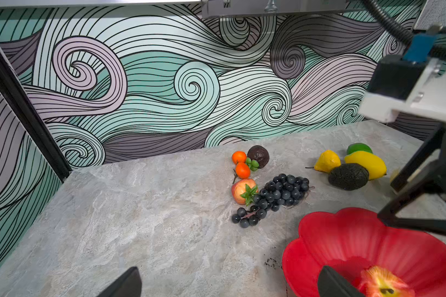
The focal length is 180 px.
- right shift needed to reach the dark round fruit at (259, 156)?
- Yes.
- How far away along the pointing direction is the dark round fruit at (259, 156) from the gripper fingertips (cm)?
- Approximately 39.4 cm.
